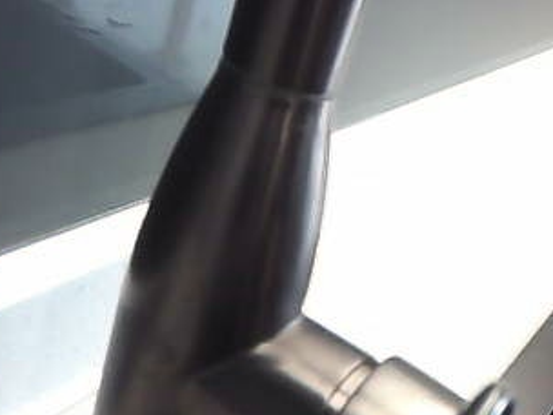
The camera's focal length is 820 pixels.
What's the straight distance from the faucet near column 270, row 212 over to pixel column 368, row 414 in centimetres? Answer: 4.6 cm
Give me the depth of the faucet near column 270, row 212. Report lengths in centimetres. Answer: 16.6 cm
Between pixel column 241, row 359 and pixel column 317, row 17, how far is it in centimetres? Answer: 7.3 cm
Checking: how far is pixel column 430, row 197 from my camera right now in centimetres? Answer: 47.1 cm
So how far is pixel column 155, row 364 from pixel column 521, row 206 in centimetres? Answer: 36.2 cm
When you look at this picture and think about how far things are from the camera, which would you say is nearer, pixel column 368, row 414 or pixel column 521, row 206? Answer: Pixel column 368, row 414
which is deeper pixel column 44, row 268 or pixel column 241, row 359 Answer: Pixel column 44, row 268
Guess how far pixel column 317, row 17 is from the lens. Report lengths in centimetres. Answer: 15.2 cm
